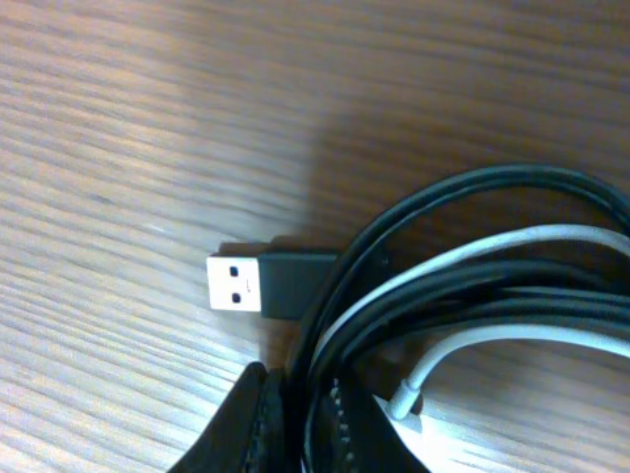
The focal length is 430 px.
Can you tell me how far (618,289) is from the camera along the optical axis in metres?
0.08

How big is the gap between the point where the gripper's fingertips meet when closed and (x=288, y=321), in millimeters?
15

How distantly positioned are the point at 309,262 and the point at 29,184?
7.2 centimetres

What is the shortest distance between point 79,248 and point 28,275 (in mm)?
18

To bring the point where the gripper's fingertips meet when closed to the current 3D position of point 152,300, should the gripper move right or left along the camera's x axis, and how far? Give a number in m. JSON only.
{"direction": "left", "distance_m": 0.036}

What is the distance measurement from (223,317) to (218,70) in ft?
0.18

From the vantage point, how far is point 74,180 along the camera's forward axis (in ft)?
0.32

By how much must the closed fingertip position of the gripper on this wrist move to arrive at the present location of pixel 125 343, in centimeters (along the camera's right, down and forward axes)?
(-4.4, -0.7, 1.2)

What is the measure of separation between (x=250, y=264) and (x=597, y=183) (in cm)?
6.8

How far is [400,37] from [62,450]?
0.14 meters

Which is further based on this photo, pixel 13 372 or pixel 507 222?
pixel 13 372

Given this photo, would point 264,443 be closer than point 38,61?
Yes

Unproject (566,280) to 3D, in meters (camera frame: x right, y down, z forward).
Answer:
(0.045, 0.008, 0.078)

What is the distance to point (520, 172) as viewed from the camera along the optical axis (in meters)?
0.08

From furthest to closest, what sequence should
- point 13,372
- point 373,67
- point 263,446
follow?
point 13,372 > point 373,67 > point 263,446

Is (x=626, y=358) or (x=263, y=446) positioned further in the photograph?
(x=626, y=358)

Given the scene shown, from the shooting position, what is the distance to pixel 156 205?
96mm

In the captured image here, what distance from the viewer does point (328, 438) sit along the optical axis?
0.211 ft

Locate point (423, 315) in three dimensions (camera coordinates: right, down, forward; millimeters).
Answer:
(21, 15, 82)

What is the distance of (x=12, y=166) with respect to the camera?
0.332 feet

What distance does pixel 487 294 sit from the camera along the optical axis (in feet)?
0.26

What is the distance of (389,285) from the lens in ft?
0.27

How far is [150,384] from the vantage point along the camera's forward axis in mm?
108

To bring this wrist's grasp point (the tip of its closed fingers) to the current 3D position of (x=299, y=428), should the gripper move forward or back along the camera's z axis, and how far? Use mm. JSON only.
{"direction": "back", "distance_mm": 30}

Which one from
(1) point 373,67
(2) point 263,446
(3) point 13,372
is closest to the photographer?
(2) point 263,446

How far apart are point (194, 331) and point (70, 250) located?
0.122 feet

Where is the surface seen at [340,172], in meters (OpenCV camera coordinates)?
(0.005, -0.013, 0.087)
